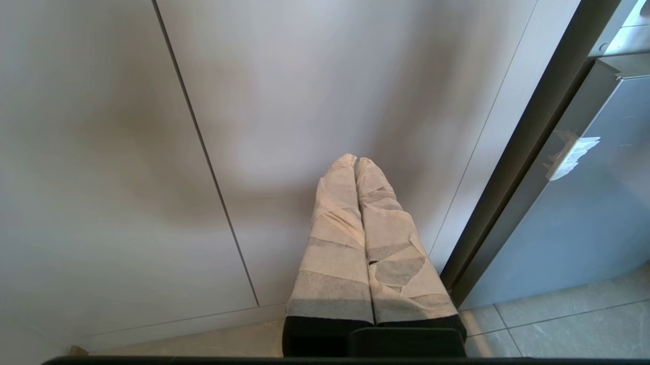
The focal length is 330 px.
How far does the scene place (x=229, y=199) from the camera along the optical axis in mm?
571

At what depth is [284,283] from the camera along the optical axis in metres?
0.845

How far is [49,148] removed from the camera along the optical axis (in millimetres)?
426

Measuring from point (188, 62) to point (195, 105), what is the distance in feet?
0.194

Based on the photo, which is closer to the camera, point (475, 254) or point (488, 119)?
point (488, 119)

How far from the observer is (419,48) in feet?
1.429

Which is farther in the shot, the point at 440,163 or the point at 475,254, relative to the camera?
the point at 475,254

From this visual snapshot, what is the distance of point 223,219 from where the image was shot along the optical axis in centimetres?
60.5

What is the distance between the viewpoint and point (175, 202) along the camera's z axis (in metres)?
0.544

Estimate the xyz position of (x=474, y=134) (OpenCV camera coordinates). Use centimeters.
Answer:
(26.5, -9.0, 58.2)

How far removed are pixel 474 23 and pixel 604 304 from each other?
1.126 meters

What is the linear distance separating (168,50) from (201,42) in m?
0.037

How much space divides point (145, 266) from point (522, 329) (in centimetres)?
107.3

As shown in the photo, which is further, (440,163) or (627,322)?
(627,322)

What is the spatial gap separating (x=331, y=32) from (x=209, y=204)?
0.344 m

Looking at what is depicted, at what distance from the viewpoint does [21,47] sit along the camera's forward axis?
1.111 ft

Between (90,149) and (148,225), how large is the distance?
177mm

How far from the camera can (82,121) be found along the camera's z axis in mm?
409

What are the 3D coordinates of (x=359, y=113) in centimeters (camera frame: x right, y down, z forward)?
(5.4, -10.7, 49.4)

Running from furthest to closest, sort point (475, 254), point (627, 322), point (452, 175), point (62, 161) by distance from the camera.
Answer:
point (627, 322) > point (475, 254) > point (452, 175) > point (62, 161)

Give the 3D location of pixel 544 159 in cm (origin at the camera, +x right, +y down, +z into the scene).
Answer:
(39.8, -4.6, 59.2)

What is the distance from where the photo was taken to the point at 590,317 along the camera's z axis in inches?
40.94

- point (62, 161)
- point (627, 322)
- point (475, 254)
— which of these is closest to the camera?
point (62, 161)
